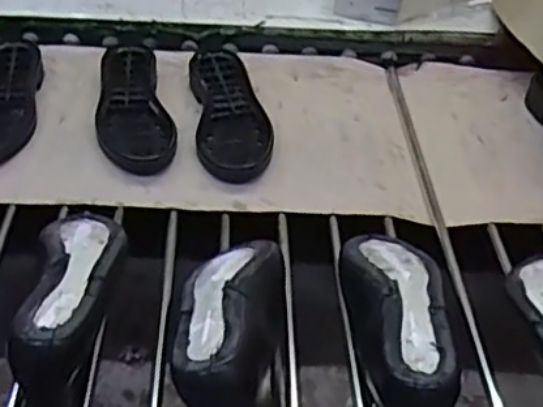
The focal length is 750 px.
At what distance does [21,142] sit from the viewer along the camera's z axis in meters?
0.905

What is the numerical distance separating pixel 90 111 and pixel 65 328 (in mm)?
432

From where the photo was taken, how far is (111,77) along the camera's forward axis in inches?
38.82

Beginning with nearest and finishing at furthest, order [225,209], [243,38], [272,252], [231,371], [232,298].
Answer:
[231,371]
[232,298]
[272,252]
[225,209]
[243,38]

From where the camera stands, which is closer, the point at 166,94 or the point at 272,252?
the point at 272,252

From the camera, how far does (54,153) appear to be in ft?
2.917

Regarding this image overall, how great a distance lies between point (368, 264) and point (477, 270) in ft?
0.503

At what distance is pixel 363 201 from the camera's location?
2.791 feet

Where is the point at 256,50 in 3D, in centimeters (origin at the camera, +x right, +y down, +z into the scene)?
(-2.2, -22.5, 110.4)

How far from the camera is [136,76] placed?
3.244 feet

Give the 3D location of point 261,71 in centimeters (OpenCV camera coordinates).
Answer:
(-1.4, -18.6, 105.7)

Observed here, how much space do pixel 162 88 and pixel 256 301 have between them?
0.437m

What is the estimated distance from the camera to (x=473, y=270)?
0.785 m

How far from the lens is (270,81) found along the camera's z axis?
3.399ft

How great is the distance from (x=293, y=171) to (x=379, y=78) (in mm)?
279

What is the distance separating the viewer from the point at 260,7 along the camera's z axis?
115.4 cm

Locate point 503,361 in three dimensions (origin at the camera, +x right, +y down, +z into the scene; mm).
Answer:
(225, 154, 740)

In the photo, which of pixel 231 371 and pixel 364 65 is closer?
pixel 231 371

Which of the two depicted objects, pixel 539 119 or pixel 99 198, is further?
pixel 539 119

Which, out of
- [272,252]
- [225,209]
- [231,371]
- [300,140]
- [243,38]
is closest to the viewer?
[231,371]

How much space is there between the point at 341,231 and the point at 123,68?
1.248ft

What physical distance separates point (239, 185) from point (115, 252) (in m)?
0.220

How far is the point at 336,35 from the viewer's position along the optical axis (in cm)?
112.8
